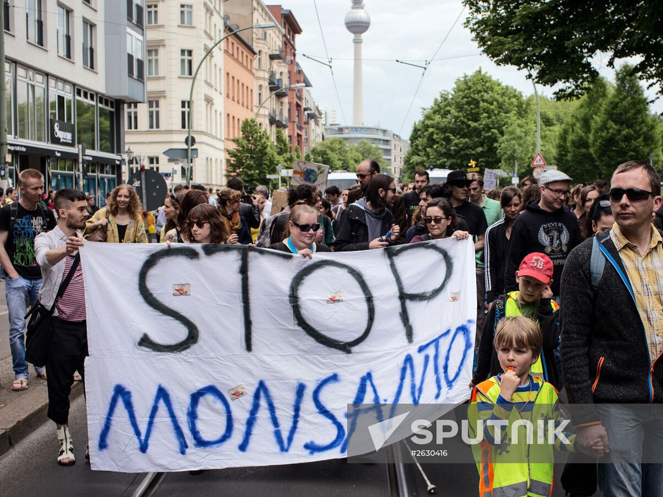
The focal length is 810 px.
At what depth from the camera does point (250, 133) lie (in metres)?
48.4

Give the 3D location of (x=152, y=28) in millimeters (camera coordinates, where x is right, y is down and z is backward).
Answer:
(-12184, -15030, -54801)

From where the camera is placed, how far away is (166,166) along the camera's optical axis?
5410cm

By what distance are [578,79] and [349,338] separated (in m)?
16.9

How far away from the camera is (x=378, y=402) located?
516 centimetres

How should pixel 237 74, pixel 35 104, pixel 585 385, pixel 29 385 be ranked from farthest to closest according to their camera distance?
pixel 237 74, pixel 35 104, pixel 29 385, pixel 585 385

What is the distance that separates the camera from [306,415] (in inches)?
199

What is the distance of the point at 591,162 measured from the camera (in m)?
68.3

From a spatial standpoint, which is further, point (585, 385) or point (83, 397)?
point (83, 397)

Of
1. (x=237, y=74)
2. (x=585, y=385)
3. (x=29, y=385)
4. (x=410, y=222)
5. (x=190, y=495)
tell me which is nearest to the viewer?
(x=585, y=385)

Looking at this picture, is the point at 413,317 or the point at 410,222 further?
the point at 410,222

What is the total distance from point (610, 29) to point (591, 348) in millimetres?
16238

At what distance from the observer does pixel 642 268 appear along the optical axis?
331 cm

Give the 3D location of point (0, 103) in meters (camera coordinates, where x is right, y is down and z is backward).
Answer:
(-7.99, -3.50, -19.35)

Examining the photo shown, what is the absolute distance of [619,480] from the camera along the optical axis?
132 inches

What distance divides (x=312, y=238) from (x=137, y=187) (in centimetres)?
1624

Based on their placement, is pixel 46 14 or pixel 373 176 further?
pixel 46 14

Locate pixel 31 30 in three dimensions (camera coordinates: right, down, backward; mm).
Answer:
(-10152, -7381, -27144)

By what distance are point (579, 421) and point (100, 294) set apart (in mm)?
3082

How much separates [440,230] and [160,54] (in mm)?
52098

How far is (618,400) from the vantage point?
3.30 m

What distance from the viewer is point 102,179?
35476 millimetres

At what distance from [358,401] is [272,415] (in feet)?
1.82
